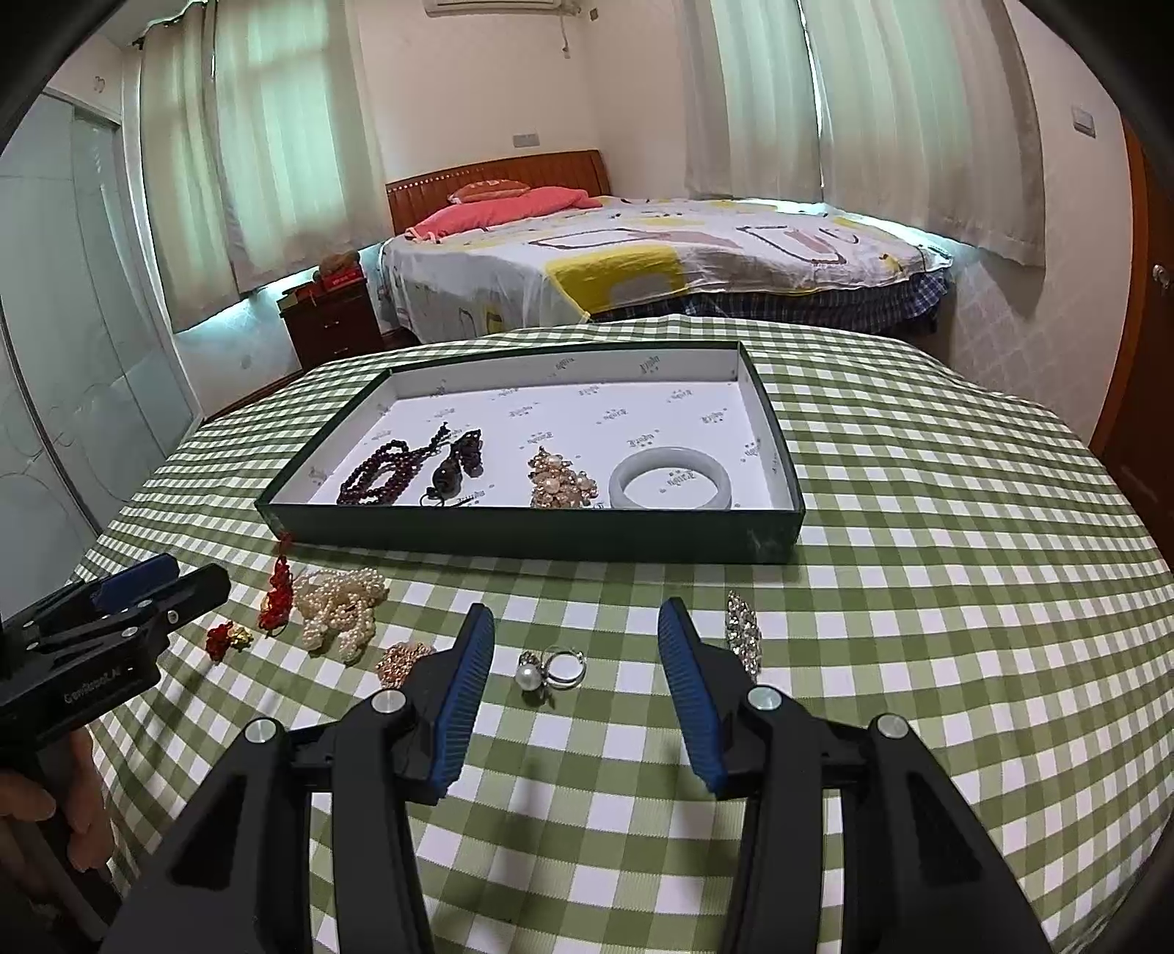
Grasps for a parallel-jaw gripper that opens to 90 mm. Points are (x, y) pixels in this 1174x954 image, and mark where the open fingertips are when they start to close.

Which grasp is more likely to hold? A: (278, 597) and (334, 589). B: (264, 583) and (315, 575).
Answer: B

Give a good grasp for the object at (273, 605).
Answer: [[247, 594], [316, 583]]

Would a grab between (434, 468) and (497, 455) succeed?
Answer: Yes

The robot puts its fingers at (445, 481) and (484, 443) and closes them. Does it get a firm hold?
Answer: No

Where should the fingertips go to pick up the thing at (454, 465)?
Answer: [[435, 463], [495, 466]]

